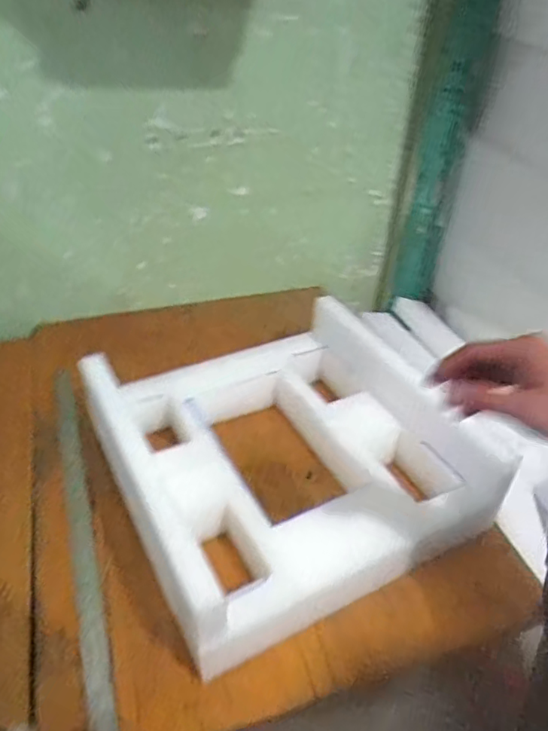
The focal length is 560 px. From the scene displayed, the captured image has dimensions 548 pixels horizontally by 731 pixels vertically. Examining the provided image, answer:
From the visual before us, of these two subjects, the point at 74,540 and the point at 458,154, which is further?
the point at 458,154

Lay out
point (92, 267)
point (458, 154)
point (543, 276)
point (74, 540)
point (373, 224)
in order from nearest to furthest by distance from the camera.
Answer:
1. point (74, 540)
2. point (543, 276)
3. point (458, 154)
4. point (92, 267)
5. point (373, 224)

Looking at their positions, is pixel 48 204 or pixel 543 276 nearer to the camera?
pixel 543 276

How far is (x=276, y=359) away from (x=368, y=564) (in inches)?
14.00

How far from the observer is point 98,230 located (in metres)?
1.012

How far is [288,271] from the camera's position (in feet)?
4.038

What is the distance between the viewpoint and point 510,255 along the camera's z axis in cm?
115.1

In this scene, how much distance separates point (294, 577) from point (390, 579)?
11.4 cm

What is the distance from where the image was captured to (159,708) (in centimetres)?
57.3

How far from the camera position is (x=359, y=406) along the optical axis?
83.8 centimetres

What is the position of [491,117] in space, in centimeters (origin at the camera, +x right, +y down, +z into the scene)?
(30.5, -34.8, 78.7)

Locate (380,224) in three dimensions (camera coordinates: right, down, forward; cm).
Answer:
(22.4, -29.7, 117.9)

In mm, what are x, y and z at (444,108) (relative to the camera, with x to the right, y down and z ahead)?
(260, -392, 856)

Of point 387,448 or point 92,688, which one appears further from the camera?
point 387,448

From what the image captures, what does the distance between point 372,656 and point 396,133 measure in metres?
0.879

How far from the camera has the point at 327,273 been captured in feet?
4.108

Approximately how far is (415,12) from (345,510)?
24.68 inches

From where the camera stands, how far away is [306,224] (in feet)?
3.721

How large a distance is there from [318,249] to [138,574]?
763mm

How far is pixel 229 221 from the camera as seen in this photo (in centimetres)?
106.0

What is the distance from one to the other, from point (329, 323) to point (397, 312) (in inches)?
11.72

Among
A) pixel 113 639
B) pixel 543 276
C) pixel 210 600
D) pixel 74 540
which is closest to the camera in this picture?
pixel 210 600

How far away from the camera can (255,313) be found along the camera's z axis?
1.030 m
